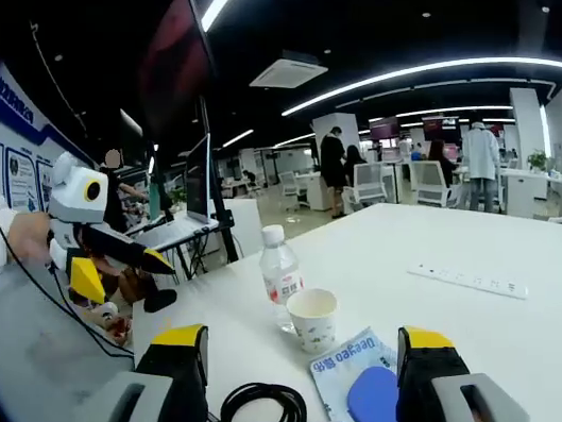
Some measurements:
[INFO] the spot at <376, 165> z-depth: 264.8 cm.
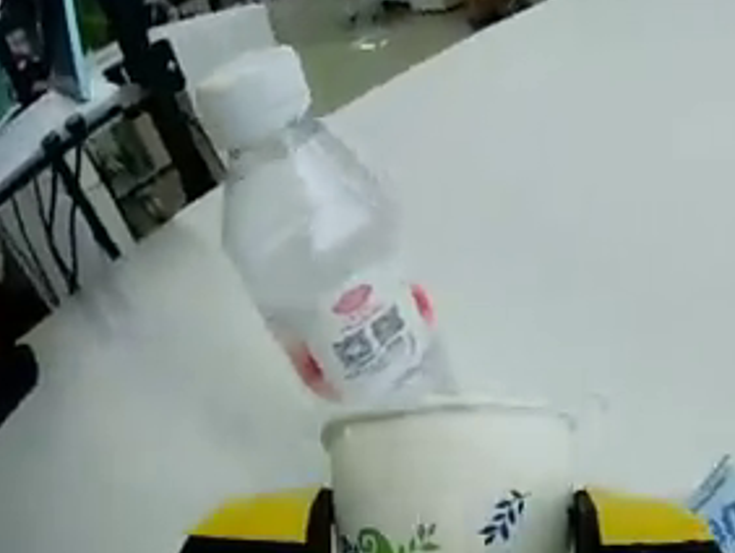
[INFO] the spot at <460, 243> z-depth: 34.5 cm.
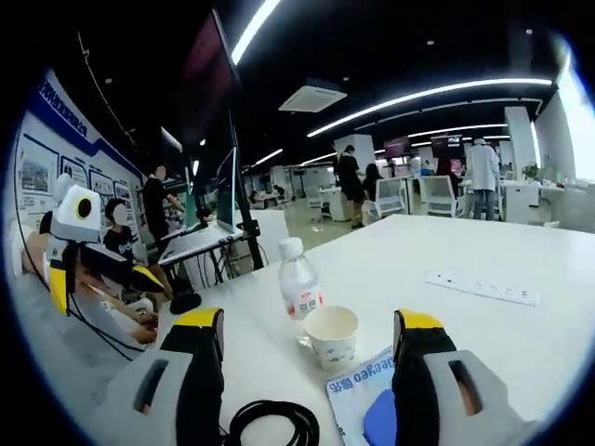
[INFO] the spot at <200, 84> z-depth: 44.1 cm.
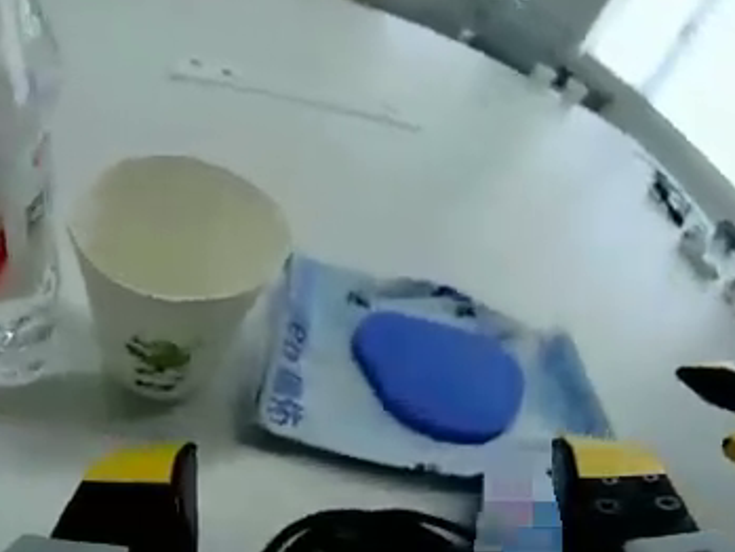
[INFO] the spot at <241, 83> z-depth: 38.0 cm.
